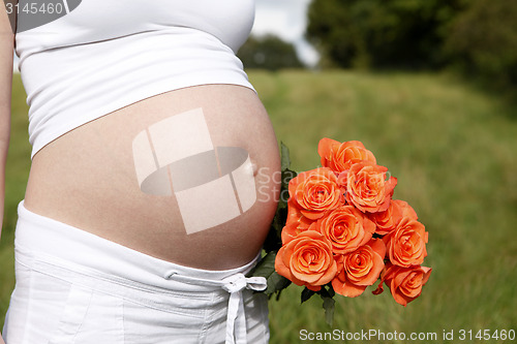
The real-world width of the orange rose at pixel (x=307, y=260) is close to 7.1 centimeters.
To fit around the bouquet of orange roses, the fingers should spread 20.8 centimeters.
